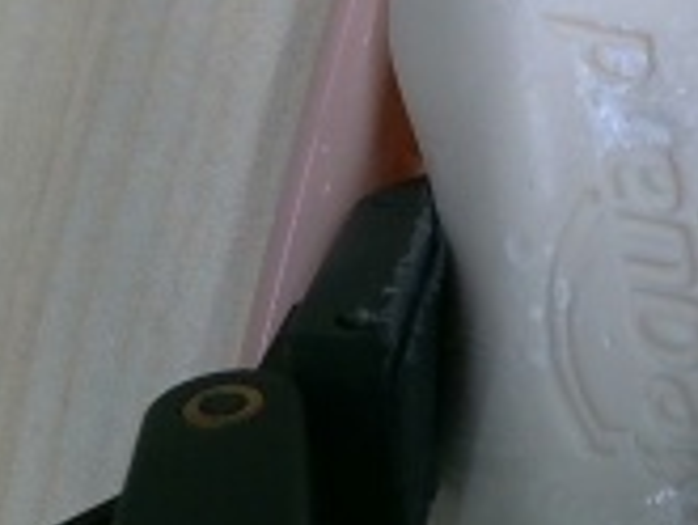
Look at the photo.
Operator: Depth estimate for the soap at [645, 298], please. [metres]
Robot: 0.08
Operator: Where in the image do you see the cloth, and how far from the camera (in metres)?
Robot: cloth not found
